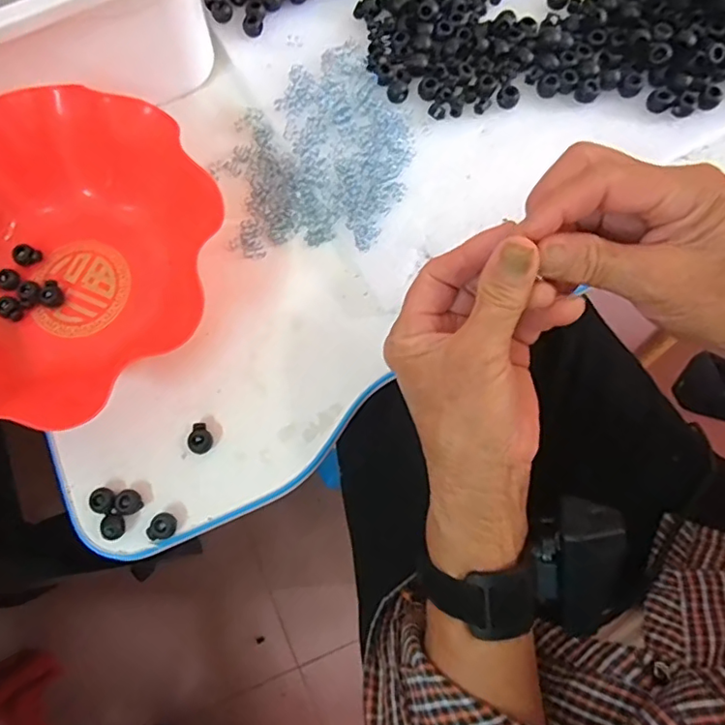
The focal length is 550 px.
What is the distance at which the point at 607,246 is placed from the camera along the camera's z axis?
0.872ft

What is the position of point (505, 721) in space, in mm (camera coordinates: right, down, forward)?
(70, 176, 278)

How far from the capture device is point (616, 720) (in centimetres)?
32.8

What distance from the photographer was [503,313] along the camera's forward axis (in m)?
0.261

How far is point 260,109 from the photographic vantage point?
42.0 centimetres

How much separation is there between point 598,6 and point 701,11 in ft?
0.223

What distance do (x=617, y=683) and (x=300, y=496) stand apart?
66.5 cm

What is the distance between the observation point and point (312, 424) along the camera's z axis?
0.359 metres

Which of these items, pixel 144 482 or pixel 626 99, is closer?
pixel 144 482

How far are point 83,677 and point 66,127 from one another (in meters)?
0.895

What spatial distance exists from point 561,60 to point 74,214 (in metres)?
0.370

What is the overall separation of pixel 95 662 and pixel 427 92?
0.989 m

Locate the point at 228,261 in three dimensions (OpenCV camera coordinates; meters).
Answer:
(-0.096, -0.072, 0.389)

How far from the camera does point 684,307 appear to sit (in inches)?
10.11

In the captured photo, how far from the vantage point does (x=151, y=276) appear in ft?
1.252

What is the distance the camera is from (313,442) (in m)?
0.357

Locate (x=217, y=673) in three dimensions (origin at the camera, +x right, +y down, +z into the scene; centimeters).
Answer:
(-23.9, 50.8, 89.4)

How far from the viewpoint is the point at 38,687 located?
0.851 m

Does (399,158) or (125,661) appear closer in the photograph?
(399,158)

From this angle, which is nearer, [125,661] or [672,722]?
[672,722]

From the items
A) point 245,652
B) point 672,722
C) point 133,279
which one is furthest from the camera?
point 245,652

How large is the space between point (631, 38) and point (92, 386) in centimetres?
44.5

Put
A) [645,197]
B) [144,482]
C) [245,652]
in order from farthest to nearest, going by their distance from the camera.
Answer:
[245,652]
[144,482]
[645,197]
